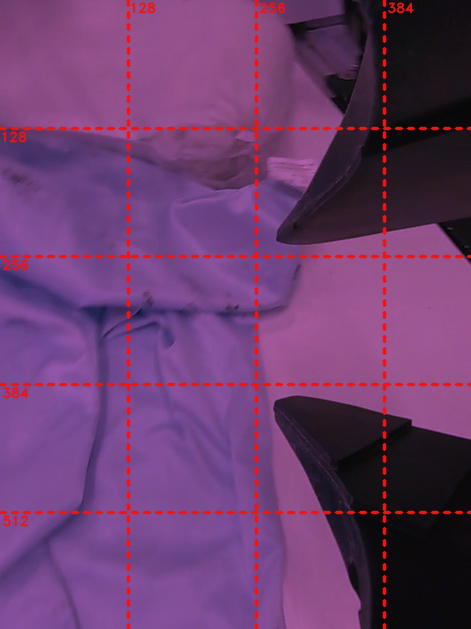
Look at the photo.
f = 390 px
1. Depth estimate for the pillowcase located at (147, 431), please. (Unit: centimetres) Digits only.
32.3
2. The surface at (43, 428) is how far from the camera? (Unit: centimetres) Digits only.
32.2
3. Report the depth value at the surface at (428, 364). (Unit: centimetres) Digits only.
35.2
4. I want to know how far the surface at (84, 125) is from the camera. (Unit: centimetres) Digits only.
41.1
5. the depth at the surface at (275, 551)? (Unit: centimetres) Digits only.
27.1
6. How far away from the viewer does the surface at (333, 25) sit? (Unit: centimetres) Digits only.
77.4
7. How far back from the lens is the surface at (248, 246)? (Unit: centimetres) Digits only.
38.7
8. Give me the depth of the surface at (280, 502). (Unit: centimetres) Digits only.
29.8
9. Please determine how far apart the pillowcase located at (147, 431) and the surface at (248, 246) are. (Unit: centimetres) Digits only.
19.7
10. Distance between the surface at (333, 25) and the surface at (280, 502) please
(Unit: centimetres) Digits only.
88.5
